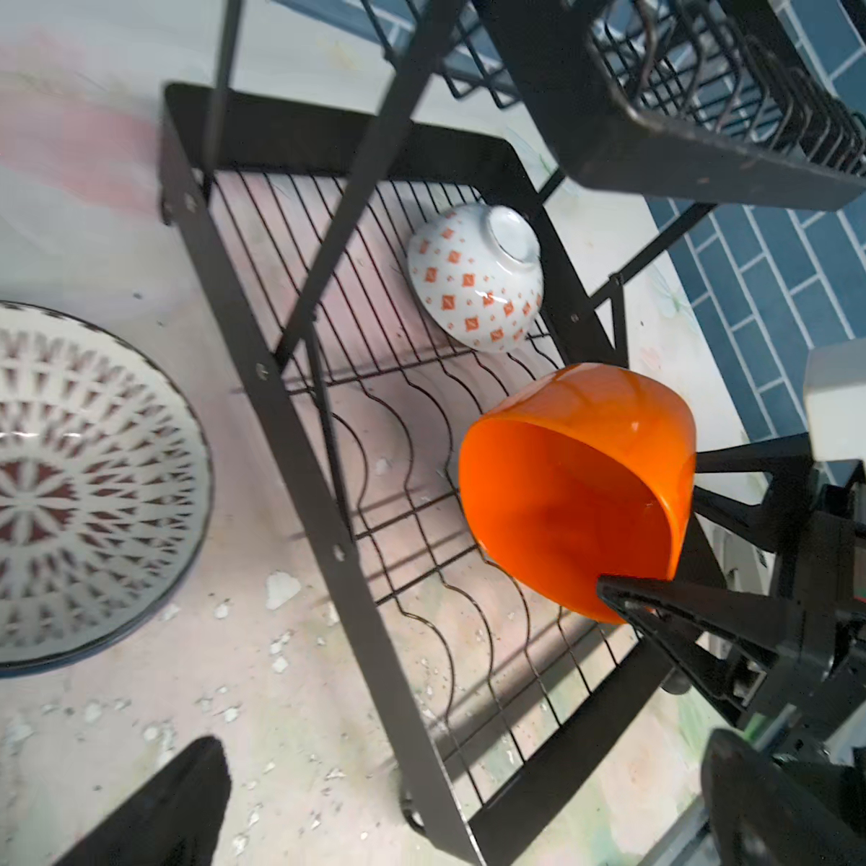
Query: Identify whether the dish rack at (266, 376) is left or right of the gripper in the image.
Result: For alignment with the dish rack at (266, 376), the direction of travel is left.
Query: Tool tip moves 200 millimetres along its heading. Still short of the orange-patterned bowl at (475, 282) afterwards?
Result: yes
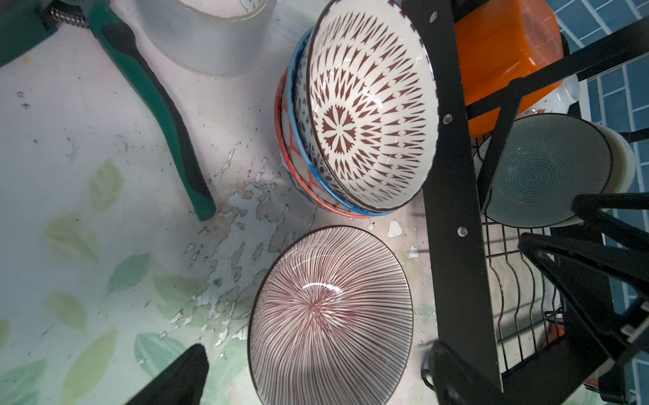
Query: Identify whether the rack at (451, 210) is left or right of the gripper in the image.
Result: For alignment with the rack, the direction of travel is right.
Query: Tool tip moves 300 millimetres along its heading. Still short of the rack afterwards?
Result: no
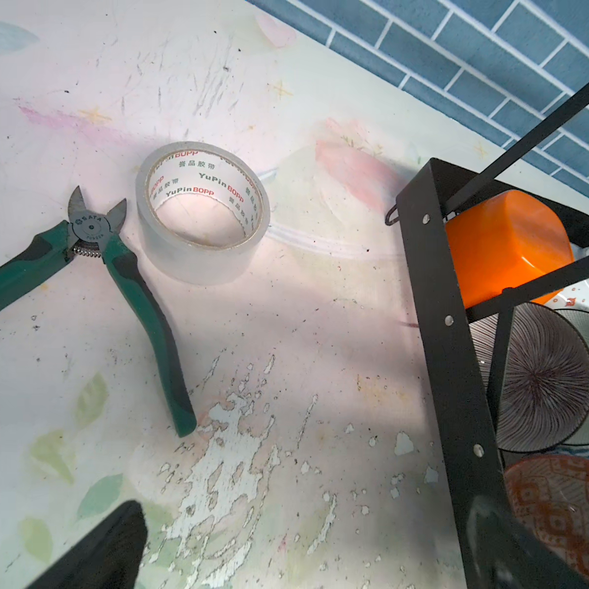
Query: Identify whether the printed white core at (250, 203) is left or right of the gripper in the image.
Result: For alignment with the printed white core at (250, 203), the direction of travel is left.
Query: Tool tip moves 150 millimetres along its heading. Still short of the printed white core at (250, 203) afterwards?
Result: yes
